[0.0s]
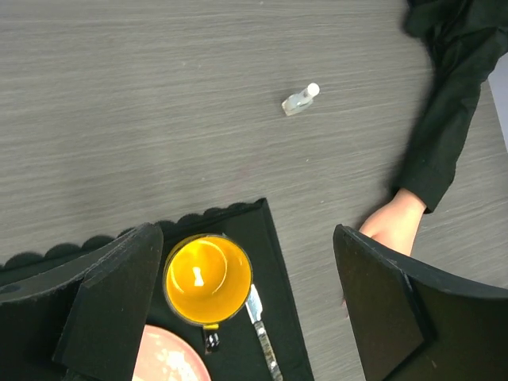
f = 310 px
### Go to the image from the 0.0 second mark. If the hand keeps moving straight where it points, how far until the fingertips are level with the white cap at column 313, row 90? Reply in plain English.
About 26.9 cm.

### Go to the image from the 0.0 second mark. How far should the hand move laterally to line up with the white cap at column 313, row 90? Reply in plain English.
Probably 8.1 cm to the right.

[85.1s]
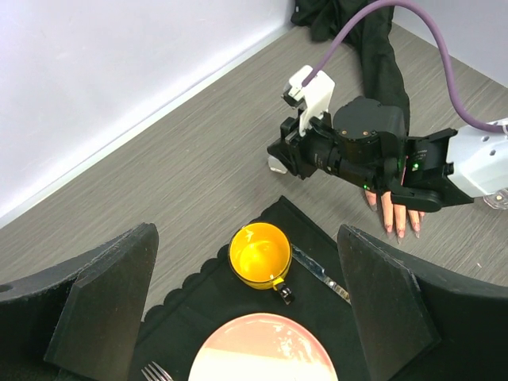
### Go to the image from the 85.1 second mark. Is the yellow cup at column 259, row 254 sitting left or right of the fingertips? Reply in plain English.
Right, as far as I can tell.

